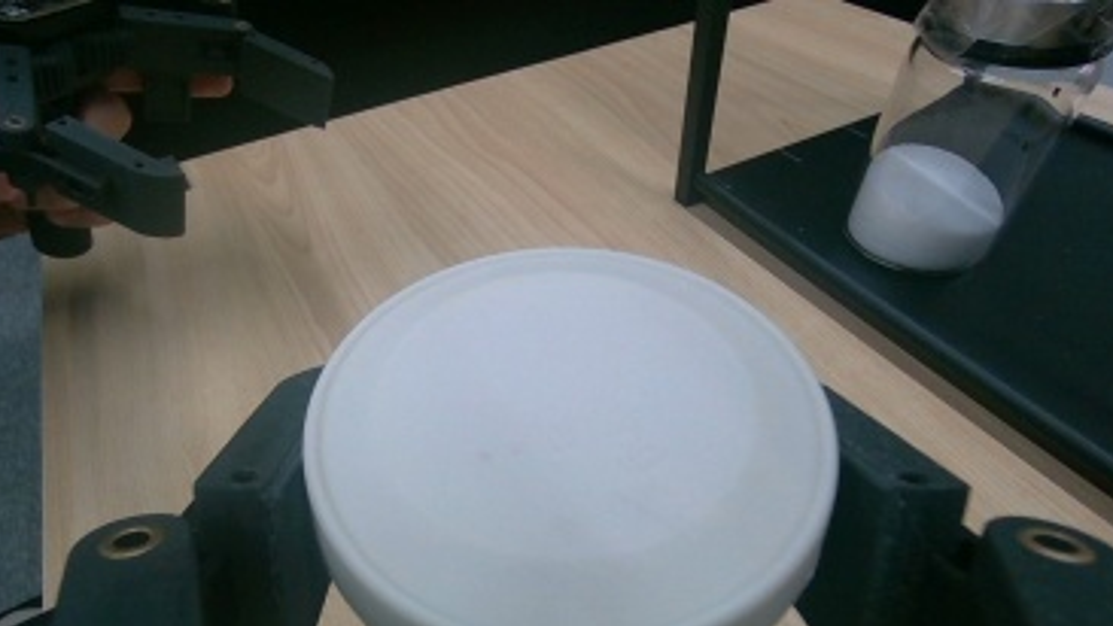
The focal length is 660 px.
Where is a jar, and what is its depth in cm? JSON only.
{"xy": [1005, 65], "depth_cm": 23.6}
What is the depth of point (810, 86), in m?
0.448
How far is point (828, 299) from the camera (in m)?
0.296
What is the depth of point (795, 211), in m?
0.319
